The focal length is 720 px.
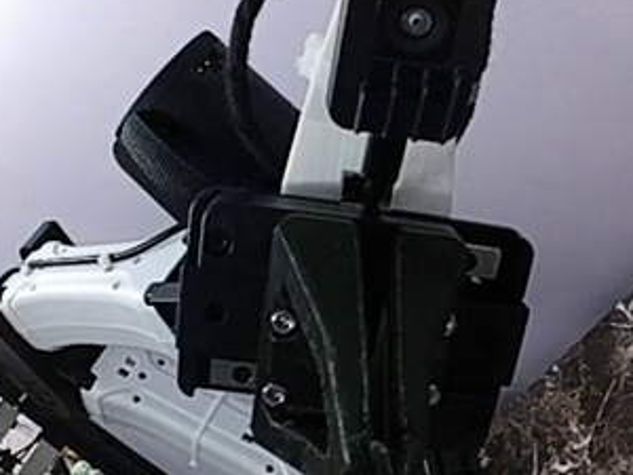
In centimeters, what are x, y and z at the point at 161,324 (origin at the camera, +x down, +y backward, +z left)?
(4.3, -36.5, 8.0)

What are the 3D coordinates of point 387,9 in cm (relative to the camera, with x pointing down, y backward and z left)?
(-5.6, -17.2, -1.7)

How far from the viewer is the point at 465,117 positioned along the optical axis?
189 mm

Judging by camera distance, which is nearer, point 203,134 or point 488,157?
point 203,134

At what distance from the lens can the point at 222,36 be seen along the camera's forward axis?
2.034 feet

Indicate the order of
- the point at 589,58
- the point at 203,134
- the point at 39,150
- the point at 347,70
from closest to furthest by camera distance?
the point at 347,70
the point at 203,134
the point at 589,58
the point at 39,150

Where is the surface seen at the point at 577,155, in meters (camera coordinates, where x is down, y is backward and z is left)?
(-0.080, -0.636, -0.238)

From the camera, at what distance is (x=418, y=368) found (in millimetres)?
150

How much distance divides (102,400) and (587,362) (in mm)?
410

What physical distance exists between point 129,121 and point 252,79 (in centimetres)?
4.8

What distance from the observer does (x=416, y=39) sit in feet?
0.579

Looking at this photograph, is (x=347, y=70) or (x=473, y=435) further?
(x=473, y=435)

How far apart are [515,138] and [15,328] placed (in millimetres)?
447

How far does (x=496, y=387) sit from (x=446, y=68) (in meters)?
0.098

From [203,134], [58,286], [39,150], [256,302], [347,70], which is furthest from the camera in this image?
[39,150]

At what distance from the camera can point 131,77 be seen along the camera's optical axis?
63.2cm

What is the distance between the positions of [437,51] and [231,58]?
0.341 feet

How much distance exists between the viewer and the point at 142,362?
502 mm

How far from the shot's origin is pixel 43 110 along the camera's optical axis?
2.112ft

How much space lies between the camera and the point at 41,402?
716mm

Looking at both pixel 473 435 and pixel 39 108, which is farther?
pixel 39 108

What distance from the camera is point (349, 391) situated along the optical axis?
0.142 meters

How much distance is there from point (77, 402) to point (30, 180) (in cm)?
25.8
